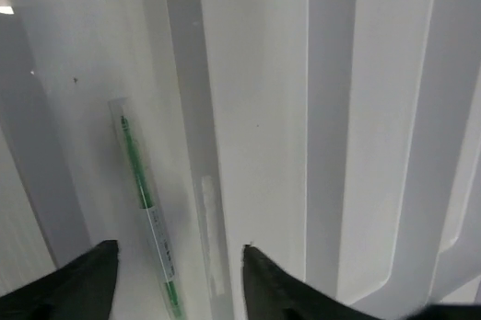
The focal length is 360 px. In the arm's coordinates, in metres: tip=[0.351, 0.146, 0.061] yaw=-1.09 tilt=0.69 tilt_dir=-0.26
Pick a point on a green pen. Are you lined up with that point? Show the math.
Green pen: at (148, 217)
Spot straight below the gripper: (137, 213)
Gap right in the image ≈ 0.006 m
Gap up in the image ≈ -0.003 m
Image right, in the arm's axes = (cos(yaw), sin(yaw)) = (cos(-1.09), sin(-1.09)) = (0.462, -0.887)
Image up, in the arm's axes = (-sin(yaw), cos(yaw)) = (0.887, 0.462)
Move = gap right × image right + gap up × image up = 0.006 × (0.462, -0.887) + (-0.003) × (0.887, 0.462) = (0.000, -0.007) m
Goal = tip + move = (0.351, 0.146) + (0.000, -0.007) = (0.351, 0.139) m
Length of the move = √(0.000² + (-0.007)²) = 0.007 m
Lined up (within 0.02 m)? 0.007 < 0.02, so yes
